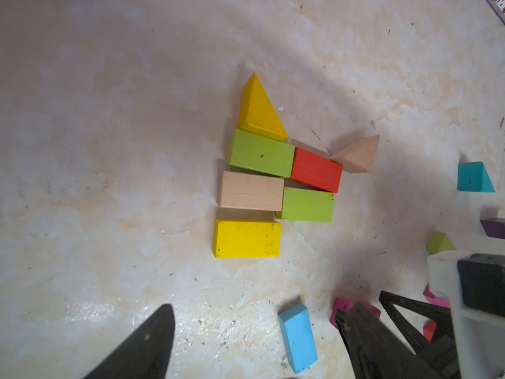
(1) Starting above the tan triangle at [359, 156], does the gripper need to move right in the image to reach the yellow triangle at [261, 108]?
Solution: No
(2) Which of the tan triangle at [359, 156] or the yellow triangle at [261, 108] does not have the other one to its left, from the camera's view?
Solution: The yellow triangle
